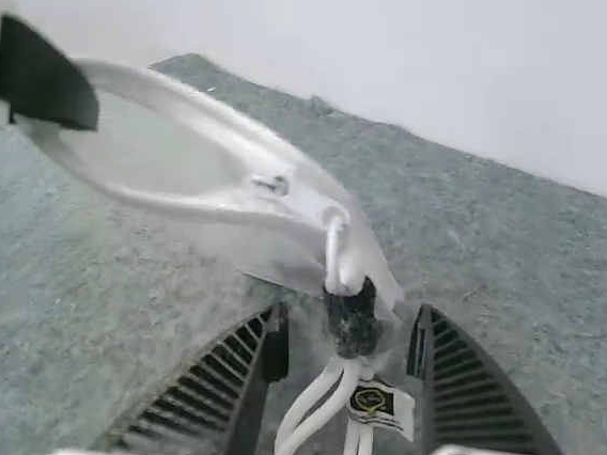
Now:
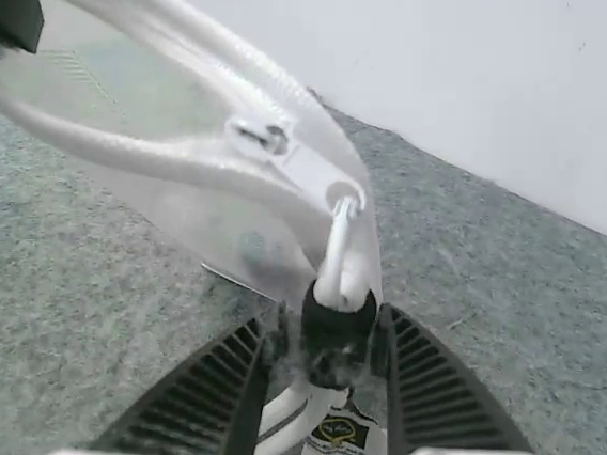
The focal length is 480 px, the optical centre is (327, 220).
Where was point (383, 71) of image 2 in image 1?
[379, 72]
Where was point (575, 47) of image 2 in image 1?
[548, 31]
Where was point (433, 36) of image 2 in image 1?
[420, 36]
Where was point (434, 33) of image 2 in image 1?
[420, 33]
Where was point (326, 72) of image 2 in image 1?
[328, 78]
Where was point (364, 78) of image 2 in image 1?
[363, 80]
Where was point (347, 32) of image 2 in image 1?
[342, 41]
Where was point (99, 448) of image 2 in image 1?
on the gripper
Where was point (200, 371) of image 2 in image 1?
on the gripper
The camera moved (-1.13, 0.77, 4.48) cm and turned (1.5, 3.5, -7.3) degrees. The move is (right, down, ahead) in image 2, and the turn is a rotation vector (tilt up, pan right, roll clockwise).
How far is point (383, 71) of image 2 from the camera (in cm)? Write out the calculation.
Same point in image 1: (379, 72)
Lens distortion: small
Without the rotation = (379, 72) rotated by (-1.5, -3.5, 7.3) degrees = (367, 92)
Shift in y = 92 - 71 = 21 px
Pixels from centre = 92 - 220 = -128 px
Depth = (focal length × move down - pixels from centre × move ahead) / shift = (480 × 0.77 - (-128) × 4.48) / 21 = (369.6 - (-573.44)) / 21 = 943.04 / 21 = 44.9 cm
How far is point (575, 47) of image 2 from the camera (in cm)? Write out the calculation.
Same point in image 1: (548, 31)
Lens distortion: small
Without the rotation = (548, 31) rotated by (-1.5, -3.5, 7.3) degrees = (532, 77)
Shift in x = 532 - 575 = -43 px
Pixels from centre = 532 - 327 = 205 px
Depth = (focal length × move right - pixels from centre × move ahead) / shift = (480 × (-1.13) - 205 × 4.48) / (-43) = (-542.4 - 918.4) / (-43) = -1460.8 / (-43) = 34.0 cm
